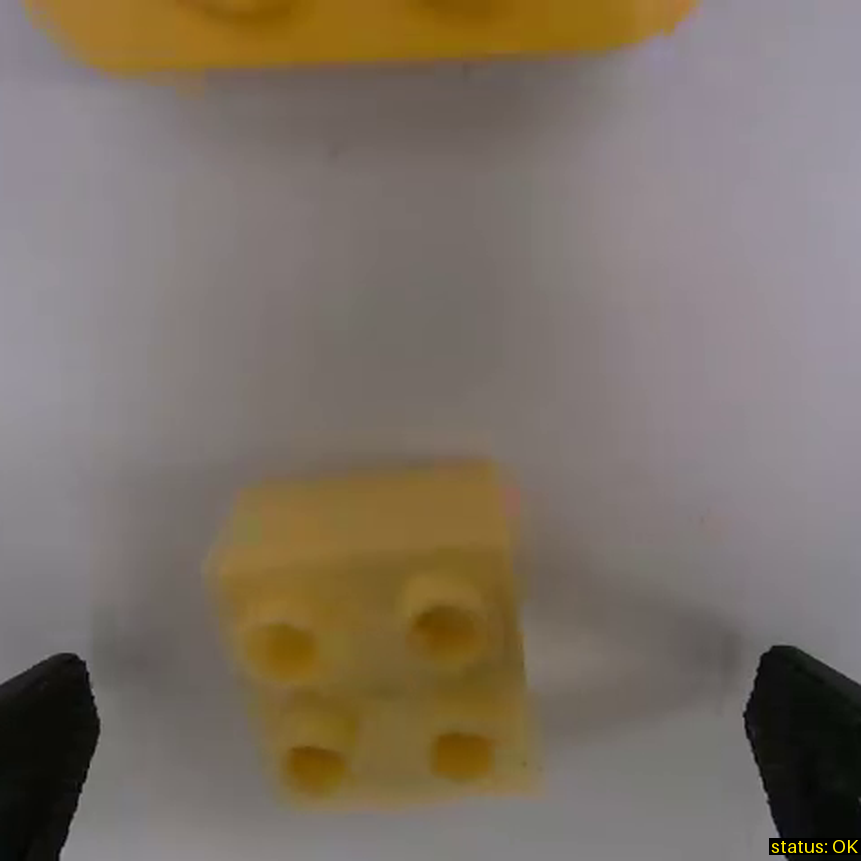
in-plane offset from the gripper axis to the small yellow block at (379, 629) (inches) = 0 left / 1 up
